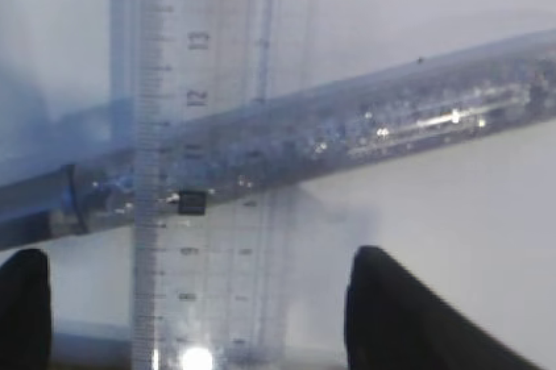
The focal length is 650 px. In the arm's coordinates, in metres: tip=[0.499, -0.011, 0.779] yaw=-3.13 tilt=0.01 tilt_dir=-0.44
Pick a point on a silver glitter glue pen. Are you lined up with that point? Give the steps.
Silver glitter glue pen: pixel (522, 80)
Spot straight below the gripper: (199, 253)
Offset right in the picture ≈ 0.057 m
Offset up in the picture ≈ 0.038 m
Picture right, in the arm's axes = (cos(yaw), sin(yaw)) = (cos(-3.13), sin(-3.13)) = (-1.000, -0.012)
Picture up, in the arm's axes = (-sin(yaw), cos(yaw)) = (0.012, -1.000)
Move = offset right * picture right + offset up * picture up = 0.057 * (-1.000, -0.012) + 0.038 * (0.012, -1.000) = (-0.057, -0.039) m
Goal = tip + move = (0.499, -0.011) + (-0.057, -0.039) = (0.442, -0.050) m
Distance to move = sqrt((-0.057)^2 + (-0.039)^2) = 0.069 m
Lined up (within 0.02 m)? 0.069 >= 0.02, so no
